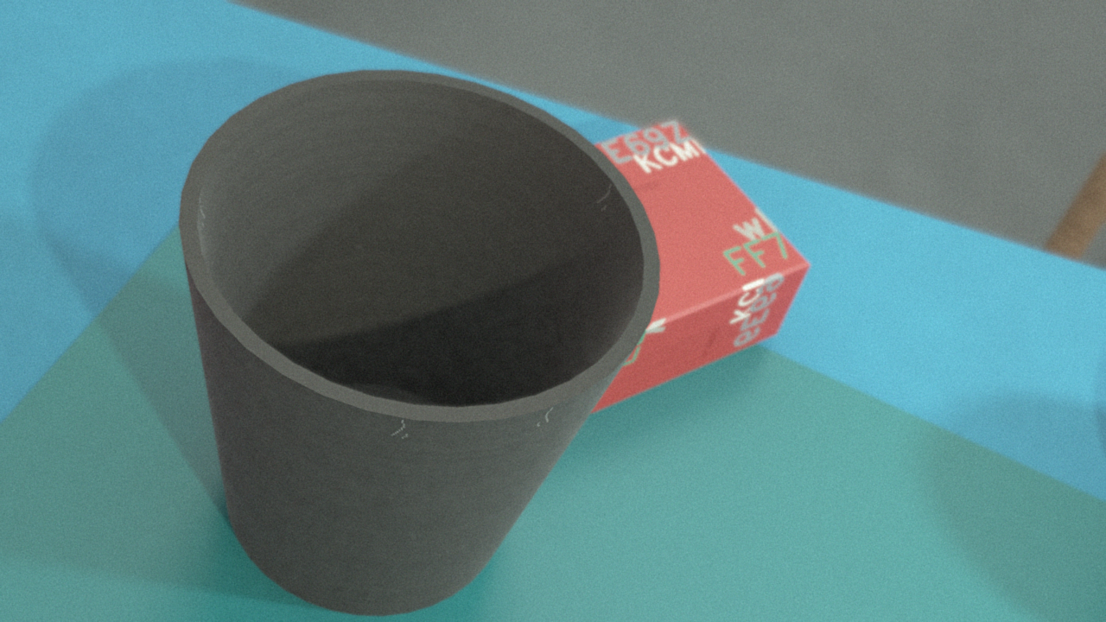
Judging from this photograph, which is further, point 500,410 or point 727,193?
point 727,193

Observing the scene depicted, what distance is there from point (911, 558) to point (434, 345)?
11.5cm

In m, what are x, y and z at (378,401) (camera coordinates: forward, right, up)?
(0.243, -0.027, -0.014)

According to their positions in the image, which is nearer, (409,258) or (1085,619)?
(409,258)

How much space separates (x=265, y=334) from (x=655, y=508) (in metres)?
0.09

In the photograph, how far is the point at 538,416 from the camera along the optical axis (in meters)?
0.25

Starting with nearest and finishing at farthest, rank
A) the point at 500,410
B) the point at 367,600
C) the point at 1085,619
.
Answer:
1. the point at 500,410
2. the point at 367,600
3. the point at 1085,619

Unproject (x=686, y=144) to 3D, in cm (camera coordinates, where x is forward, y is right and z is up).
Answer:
(38.2, 3.2, 4.0)

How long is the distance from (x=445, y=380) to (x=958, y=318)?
0.469ft

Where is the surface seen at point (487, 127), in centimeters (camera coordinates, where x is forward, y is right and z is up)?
(30.0, -1.2, 3.5)

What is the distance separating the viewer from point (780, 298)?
368mm

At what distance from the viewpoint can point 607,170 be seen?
290 millimetres

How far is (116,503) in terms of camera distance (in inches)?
12.33

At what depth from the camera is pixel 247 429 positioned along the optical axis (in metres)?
0.27

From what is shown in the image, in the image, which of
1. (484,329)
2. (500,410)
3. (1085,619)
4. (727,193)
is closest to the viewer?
(500,410)

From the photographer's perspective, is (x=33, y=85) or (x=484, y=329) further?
(x=33, y=85)

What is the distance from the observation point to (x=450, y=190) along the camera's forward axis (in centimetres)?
31.0

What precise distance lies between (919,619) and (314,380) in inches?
6.23

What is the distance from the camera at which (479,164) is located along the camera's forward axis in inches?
12.01

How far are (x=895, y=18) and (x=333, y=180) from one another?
5.414 feet

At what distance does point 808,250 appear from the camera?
1.336ft

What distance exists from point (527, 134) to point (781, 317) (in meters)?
0.10

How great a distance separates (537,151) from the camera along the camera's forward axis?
0.30 meters
